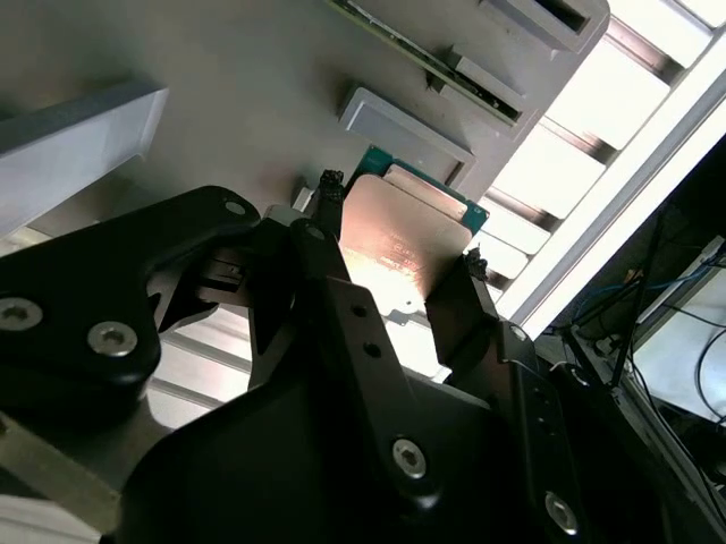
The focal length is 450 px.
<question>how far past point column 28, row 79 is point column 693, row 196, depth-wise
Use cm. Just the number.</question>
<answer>78.7</answer>
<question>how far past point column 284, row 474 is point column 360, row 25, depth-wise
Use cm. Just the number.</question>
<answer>11.3</answer>
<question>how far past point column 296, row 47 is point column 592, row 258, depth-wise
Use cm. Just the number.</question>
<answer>5.7</answer>
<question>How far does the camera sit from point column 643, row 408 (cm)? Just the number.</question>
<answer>103.6</answer>
